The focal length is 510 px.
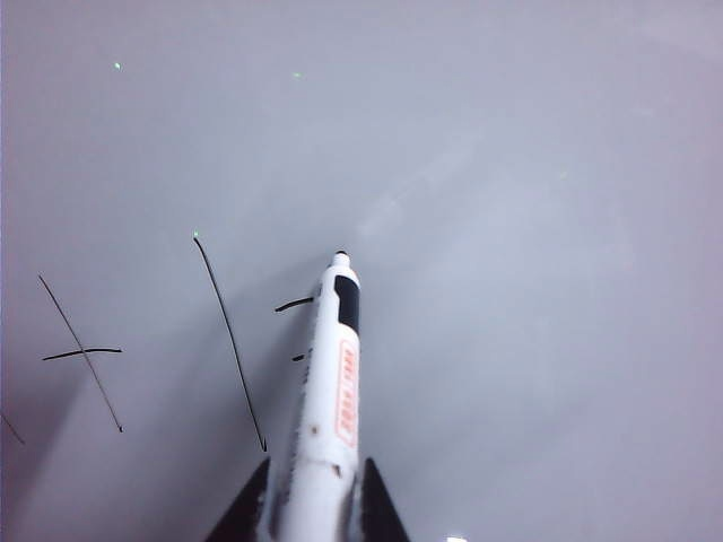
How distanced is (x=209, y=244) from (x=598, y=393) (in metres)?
0.175

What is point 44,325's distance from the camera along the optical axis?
287 mm

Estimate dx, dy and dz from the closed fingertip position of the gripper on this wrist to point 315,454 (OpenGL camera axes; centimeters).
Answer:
(-0.1, 0.2, -0.3)

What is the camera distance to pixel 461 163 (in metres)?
0.177

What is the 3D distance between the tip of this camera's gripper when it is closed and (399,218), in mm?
115

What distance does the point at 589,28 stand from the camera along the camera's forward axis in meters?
0.148

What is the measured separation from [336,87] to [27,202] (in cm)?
16.6

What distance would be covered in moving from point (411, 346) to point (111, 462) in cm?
24.1

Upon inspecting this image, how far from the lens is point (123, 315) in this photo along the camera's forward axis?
0.868ft

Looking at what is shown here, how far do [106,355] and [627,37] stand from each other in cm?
28.1

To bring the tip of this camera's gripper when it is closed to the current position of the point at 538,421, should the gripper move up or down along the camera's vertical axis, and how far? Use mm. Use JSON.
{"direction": "down", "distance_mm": 29}

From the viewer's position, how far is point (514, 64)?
0.518 feet

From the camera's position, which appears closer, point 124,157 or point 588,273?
point 588,273

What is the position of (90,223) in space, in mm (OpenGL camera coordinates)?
(-128, 21, -238)

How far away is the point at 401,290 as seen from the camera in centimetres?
21.0

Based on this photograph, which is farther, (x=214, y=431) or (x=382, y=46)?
(x=214, y=431)

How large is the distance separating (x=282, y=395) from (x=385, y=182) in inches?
5.17

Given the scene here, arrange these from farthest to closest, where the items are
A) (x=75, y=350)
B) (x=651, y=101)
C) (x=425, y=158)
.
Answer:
(x=75, y=350)
(x=425, y=158)
(x=651, y=101)

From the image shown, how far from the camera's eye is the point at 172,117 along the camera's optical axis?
202mm

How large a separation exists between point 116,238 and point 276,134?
10.1cm

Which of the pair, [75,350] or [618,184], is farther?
[75,350]

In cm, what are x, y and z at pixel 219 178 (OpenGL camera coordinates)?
(-6.0, 3.6, -20.7)

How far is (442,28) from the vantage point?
15.9 cm

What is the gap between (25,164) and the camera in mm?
233

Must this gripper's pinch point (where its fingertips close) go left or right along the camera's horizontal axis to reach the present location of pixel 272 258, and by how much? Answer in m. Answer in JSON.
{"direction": "left", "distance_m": 0.032}

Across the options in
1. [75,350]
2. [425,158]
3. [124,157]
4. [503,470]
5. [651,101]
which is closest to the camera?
[651,101]

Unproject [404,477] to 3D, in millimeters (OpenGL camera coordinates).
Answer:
(19, -108, -267)
